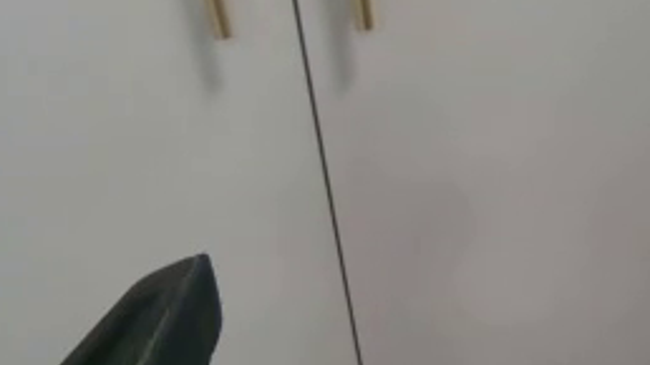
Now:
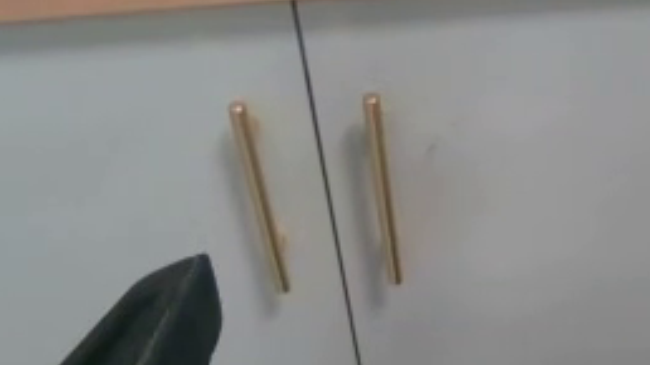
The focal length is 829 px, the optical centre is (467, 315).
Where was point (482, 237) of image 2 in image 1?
out of view
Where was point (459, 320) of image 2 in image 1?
[445, 104]
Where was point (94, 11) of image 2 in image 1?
out of view
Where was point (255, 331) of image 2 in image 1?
[197, 107]
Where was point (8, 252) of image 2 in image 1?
out of view
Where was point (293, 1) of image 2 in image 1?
out of view
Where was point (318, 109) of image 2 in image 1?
out of view
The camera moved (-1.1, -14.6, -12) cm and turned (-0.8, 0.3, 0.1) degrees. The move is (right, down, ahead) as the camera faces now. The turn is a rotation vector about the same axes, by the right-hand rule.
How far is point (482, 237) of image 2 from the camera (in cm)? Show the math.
Match in image 1: out of view, so can't triangulate
Depth by eye ≈ 59.2 cm
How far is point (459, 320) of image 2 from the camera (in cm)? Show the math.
Match in image 1: (445, 104)
Lens distortion: small
Without the rotation = (445, 104) rotated by (0.8, -0.3, -0.1) degrees = (440, 92)
Shift in y = 92 - 320 = -228 px
Pixels from centre = 92 - 315 = -223 px
Depth = (focal length * move down - pixels from centre * move ahead) / shift = (829 * (-14.6) - (-223) * (-12)) / (-228) = (-12103.4 - 2676) / (-228) = -14779.4 / (-228) = 64.8 cm
